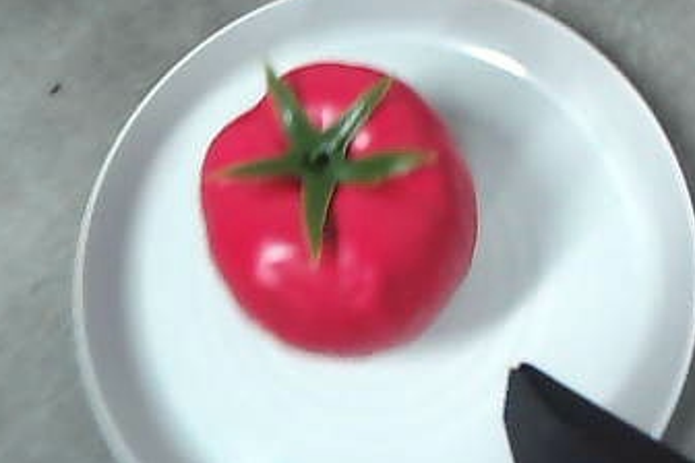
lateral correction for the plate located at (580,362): right
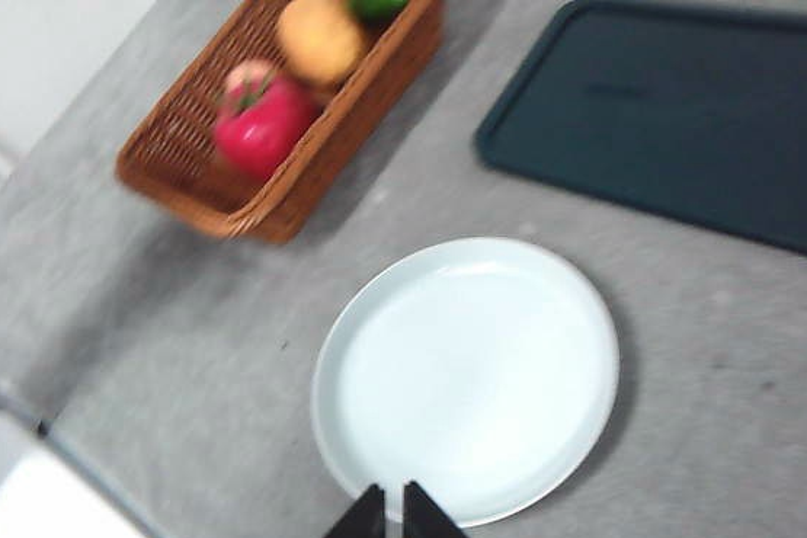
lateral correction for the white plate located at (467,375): right
